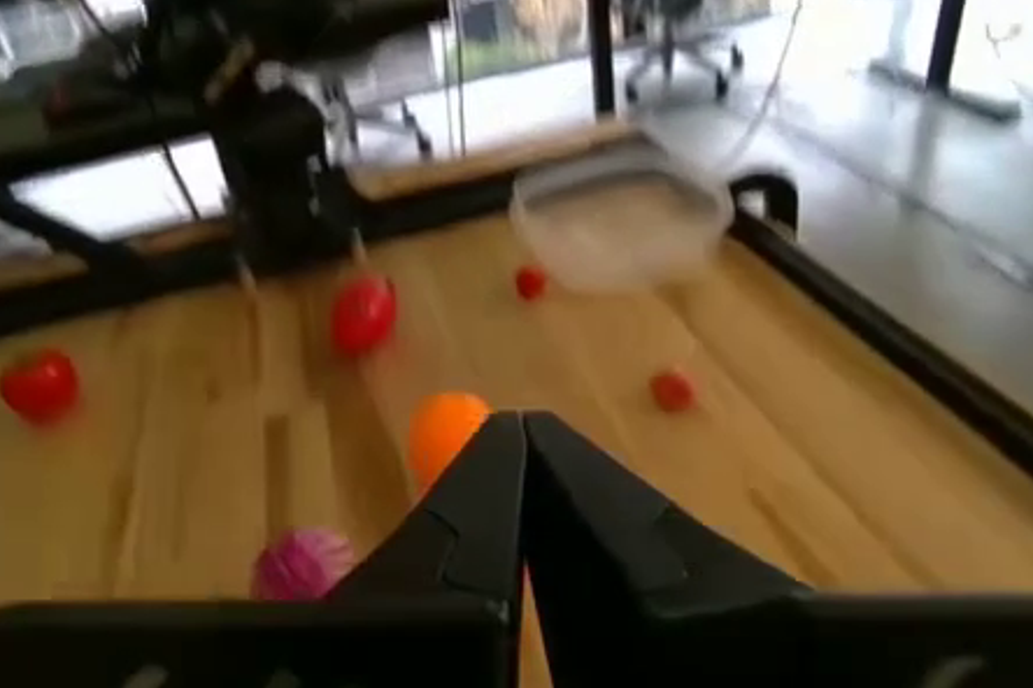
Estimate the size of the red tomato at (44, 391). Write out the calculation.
Physical size: about 5.1 cm
Endpoints: (22, 358), (61, 416)
Size in pixels = sqrt((61 - 22)^2 + (416 - 358)^2) = 70 px
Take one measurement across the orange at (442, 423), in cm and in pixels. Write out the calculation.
Physical size: about 5.5 cm
Endpoints: (409, 463), (468, 394)
Size in pixels = sqrt((468 - 409)^2 + (463 - 394)^2) = 91 px
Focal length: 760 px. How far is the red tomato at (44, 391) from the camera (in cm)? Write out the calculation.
Distance = focal length * physical size / size in pixels = 760 * 5.1 / 70 = 55.4 cm
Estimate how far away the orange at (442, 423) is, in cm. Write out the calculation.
Distance = focal length * physical size / size in pixels = 760 * 5.5 / 91 = 45.9 cm
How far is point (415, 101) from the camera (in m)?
3.446
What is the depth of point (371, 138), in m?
3.299
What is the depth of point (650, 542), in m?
0.068
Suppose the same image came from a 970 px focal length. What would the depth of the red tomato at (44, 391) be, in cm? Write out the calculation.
Distance = focal length * physical size / size in pixels = 970 * 5.1 / 70 = 70.7 cm
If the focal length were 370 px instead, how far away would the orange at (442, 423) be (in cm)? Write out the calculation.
Distance = focal length * physical size / size in pixels = 370 * 5.5 / 91 = 22.4 cm
